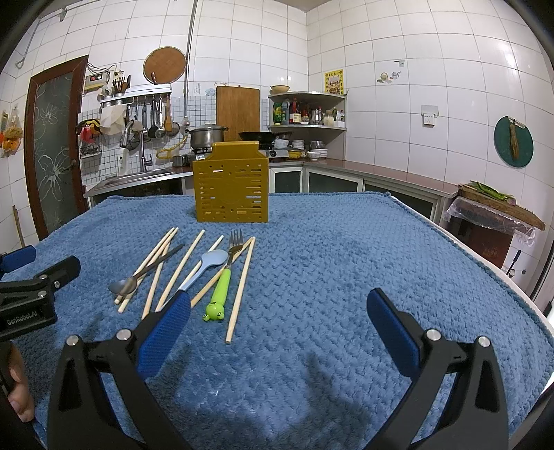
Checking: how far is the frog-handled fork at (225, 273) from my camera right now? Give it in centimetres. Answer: 25.5 cm
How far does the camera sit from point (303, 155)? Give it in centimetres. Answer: 188.5 cm
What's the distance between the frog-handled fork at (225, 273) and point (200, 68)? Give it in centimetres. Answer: 189.1 cm
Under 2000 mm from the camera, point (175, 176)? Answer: Yes
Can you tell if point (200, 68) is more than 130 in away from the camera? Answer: No
